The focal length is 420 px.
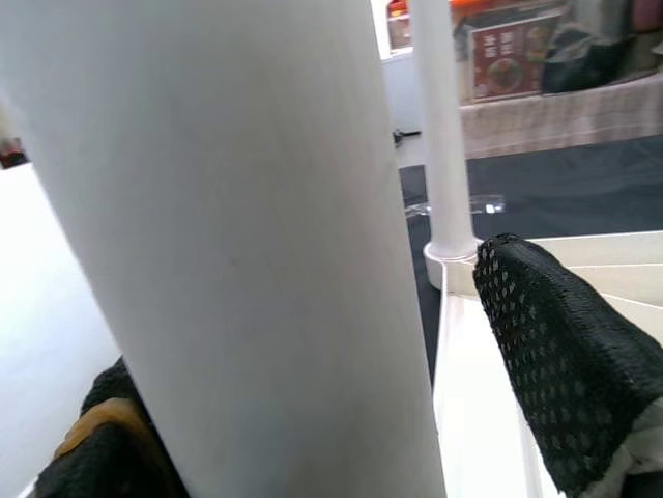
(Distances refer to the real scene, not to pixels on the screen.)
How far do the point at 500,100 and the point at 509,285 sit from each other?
3.774 ft

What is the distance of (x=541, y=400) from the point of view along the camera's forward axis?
0.069m

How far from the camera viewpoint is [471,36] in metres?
1.050

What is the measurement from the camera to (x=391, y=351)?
6.4cm

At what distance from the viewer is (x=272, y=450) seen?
0.060m

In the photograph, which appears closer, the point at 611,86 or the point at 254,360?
the point at 254,360

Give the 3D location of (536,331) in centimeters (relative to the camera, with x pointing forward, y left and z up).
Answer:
(7.0, -3.5, -1.5)

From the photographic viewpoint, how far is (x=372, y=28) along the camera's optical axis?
0.064 m

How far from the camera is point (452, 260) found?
0.360 metres

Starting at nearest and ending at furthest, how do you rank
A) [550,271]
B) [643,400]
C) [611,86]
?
1. [643,400]
2. [550,271]
3. [611,86]

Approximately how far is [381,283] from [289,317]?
0.048 feet

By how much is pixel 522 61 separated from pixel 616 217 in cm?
77.5

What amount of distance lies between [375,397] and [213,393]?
0.94 inches

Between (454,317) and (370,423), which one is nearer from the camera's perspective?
(370,423)

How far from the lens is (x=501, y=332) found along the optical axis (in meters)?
0.085

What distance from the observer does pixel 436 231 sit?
0.376m

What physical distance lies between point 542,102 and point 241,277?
3.788 feet

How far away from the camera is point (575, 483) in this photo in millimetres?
64

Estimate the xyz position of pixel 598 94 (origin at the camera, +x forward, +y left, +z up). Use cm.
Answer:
(96.5, -62.4, 34.9)

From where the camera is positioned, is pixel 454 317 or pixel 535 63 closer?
pixel 454 317

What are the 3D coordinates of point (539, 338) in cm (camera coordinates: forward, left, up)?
(7.0, -3.5, -1.6)

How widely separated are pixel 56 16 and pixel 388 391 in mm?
66

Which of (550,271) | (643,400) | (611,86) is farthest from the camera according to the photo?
(611,86)
